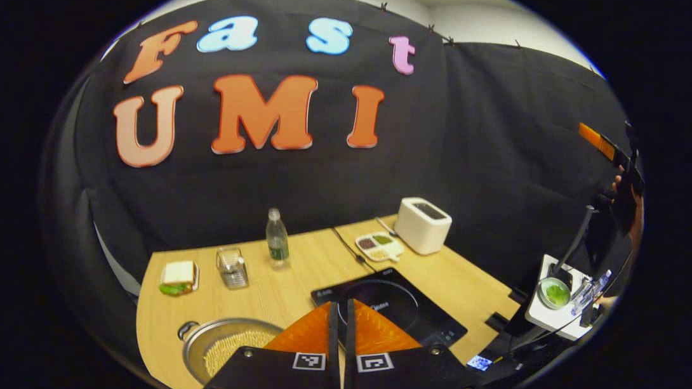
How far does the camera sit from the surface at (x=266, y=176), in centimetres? Approximately 61.7 centimetres.
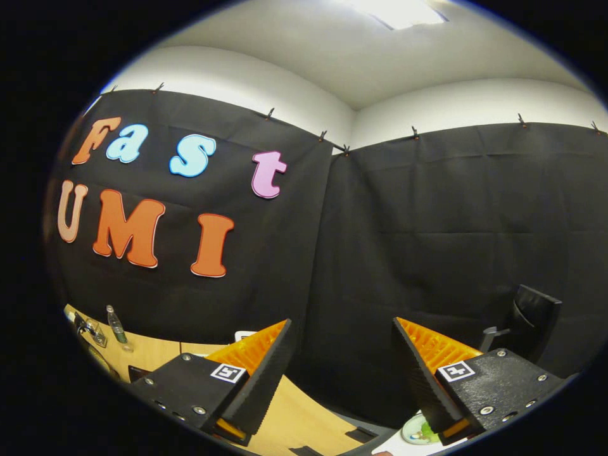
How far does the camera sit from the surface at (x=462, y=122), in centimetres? Approximately 90.8 centimetres.
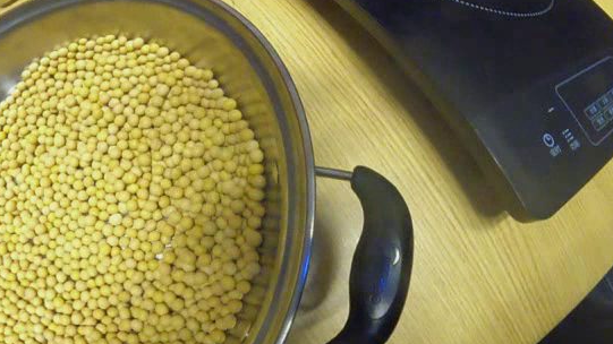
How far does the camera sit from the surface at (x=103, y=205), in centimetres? Approximately 17.0 centimetres.
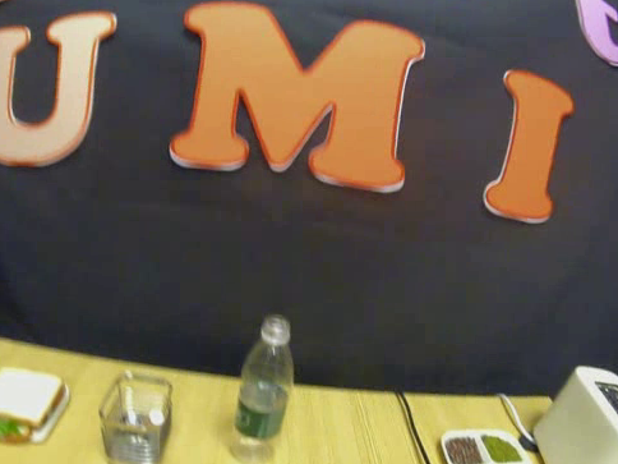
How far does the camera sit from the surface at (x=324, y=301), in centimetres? Approximately 67.7 centimetres.
